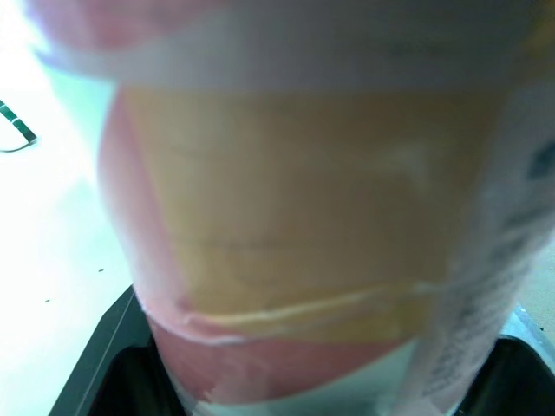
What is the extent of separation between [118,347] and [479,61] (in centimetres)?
7.4

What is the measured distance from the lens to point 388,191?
0.049 metres

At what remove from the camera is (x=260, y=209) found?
1.99 inches

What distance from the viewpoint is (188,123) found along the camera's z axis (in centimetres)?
5.0

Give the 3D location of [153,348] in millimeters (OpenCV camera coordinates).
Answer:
(-23, 26, 62)

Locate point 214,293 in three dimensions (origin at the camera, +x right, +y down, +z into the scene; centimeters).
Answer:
(-1.1, 1.4, 5.7)

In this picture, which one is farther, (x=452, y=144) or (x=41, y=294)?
(x=41, y=294)

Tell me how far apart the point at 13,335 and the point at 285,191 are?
119mm

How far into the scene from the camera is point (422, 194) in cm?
5.1

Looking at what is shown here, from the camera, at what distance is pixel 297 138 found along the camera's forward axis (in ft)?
0.154

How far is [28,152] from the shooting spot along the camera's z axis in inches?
8.35

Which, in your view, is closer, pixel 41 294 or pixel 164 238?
pixel 164 238

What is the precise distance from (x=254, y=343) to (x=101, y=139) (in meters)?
0.047

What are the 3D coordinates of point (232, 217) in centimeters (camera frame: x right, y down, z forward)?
(-0.7, 0.2, 5.2)

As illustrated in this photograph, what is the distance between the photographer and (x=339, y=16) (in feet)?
0.141

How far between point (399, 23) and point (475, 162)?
2.4 centimetres

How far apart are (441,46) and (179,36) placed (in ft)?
0.117

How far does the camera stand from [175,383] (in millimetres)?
66

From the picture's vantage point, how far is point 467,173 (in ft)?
0.174

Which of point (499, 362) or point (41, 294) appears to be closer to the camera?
point (499, 362)

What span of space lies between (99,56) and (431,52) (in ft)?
0.173
